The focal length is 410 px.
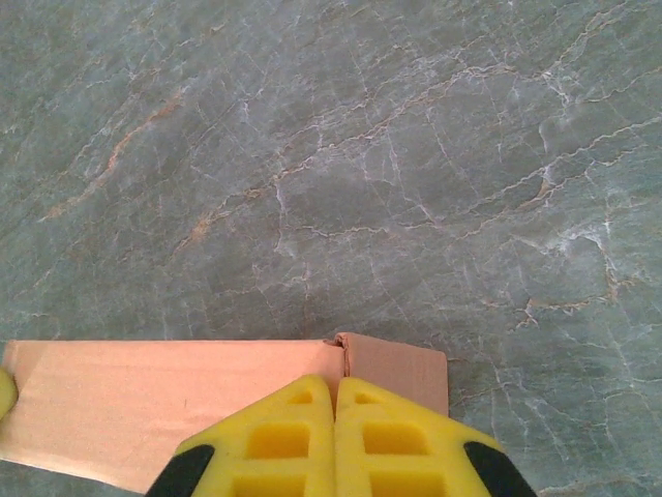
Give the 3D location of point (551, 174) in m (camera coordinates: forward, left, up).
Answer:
(0.172, -0.093, 0.030)

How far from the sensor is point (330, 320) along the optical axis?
0.680 ft

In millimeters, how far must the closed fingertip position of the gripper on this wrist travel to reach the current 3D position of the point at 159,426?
57

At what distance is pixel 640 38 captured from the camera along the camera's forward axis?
0.164 m

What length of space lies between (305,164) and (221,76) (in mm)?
98

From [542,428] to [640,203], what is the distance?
96mm

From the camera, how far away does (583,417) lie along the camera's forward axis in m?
0.154

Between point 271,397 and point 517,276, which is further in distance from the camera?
point 517,276

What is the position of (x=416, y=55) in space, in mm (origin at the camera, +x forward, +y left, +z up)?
(208, -42, 98)

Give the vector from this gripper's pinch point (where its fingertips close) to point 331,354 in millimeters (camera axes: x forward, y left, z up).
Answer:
(0, 1, 10)

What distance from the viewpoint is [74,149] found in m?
0.333

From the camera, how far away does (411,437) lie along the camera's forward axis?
0.236 ft

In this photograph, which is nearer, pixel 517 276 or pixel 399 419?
pixel 399 419

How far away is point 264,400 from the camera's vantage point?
0.080 meters

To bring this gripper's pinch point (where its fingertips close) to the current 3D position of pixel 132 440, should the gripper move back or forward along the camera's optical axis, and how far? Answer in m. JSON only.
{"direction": "forward", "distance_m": 0.025}

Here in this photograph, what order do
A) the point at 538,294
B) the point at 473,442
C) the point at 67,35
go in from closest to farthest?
1. the point at 473,442
2. the point at 538,294
3. the point at 67,35

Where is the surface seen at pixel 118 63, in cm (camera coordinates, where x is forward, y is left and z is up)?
(32.4, 17.5, 14.7)

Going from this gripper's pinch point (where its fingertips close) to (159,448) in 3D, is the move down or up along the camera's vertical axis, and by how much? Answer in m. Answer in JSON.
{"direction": "down", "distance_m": 0.022}

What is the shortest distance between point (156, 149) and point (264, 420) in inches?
10.36

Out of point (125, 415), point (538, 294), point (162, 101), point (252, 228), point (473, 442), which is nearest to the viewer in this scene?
point (473, 442)

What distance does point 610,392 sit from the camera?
152mm

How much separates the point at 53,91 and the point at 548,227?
1.364 feet

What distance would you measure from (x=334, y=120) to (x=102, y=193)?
0.650 feet

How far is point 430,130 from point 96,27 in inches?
12.62

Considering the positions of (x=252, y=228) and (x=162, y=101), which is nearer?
(x=252, y=228)

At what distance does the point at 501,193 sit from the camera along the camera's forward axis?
180mm

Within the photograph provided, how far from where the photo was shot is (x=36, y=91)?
0.375 meters
